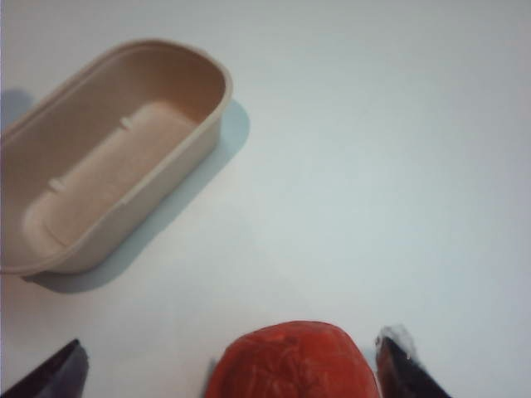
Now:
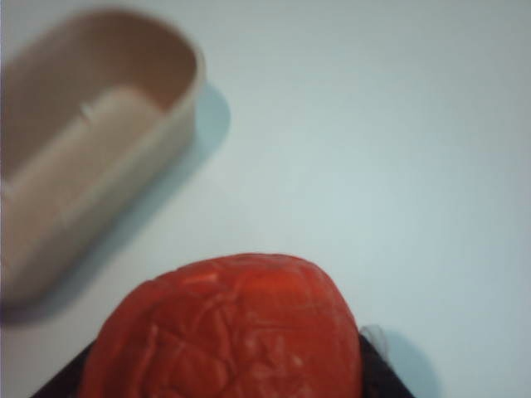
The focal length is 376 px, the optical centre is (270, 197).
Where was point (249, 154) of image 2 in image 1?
[266, 155]
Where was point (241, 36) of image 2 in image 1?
[255, 58]
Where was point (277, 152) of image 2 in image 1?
[290, 153]
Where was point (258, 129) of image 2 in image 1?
[273, 135]
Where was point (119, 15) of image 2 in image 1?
[158, 42]
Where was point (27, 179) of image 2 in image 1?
[78, 179]
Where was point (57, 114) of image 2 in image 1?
[103, 124]
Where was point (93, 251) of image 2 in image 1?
[138, 236]
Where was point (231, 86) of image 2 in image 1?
[248, 100]
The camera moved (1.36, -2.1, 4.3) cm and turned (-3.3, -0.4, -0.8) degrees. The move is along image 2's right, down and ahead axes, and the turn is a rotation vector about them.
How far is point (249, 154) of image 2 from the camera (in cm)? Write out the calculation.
Match in image 1: (266, 155)
Lens distortion: small
Without the rotation = (266, 155) rotated by (3.3, 0.4, 0.8) degrees = (269, 133)
Shift in y = 133 - 154 = -21 px
Pixels from centre = 133 - 197 = -64 px
Depth = (focal length * move down - pixels from centre * move ahead) / shift = (376 * (-2.1) - (-64) * 4.3) / (-21) = (-789.6 - (-275.2)) / (-21) = -514.4 / (-21) = 24.5 cm
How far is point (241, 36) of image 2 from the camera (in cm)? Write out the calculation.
Match in image 1: (255, 58)
Lens distortion: small
Without the rotation = (255, 58) rotated by (3.3, 0.4, 0.8) degrees = (259, 33)
Shift in x = 259 - 241 = 18 px
Pixels from centre = 259 - 270 = -11 px
Depth = (focal length * move right - pixels from centre * move ahead) / shift = (376 * 1.36 - (-11) * 4.3) / 18 = (511.36 - (-47.3)) / 18 = 558.66 / 18 = 31.0 cm
